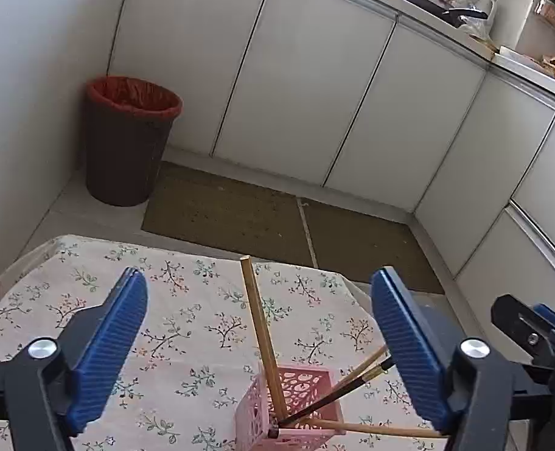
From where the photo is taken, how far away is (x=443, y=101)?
1.145 meters

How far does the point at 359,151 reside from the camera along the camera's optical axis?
1.246 meters

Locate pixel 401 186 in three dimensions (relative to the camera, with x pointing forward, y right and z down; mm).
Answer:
(1349, 464, -138)

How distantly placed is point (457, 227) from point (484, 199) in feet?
0.473

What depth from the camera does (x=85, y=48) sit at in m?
0.753

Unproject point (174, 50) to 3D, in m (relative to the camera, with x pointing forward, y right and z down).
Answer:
(0.984, -0.302, -0.508)

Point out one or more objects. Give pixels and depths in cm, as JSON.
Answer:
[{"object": "flowered tablecloth", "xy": [165, 396], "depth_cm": 36.8}, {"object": "pink holder", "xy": [283, 414], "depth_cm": 32.8}, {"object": "chopsticks", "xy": [259, 329], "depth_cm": 32.1}]

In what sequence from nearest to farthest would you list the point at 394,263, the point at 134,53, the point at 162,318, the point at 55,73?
1. the point at 162,318
2. the point at 55,73
3. the point at 134,53
4. the point at 394,263

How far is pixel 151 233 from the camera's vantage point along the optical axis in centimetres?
94.5

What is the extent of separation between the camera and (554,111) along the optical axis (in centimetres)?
79.8

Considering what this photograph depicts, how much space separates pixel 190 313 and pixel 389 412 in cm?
29.6

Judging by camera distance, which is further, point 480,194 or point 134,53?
point 480,194

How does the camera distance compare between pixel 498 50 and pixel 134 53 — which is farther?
pixel 498 50

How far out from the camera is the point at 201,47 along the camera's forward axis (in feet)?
3.233

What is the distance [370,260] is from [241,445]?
95.0 cm

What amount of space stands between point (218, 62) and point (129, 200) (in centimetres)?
47.7

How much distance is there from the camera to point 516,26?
1233mm

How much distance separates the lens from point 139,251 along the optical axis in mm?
512
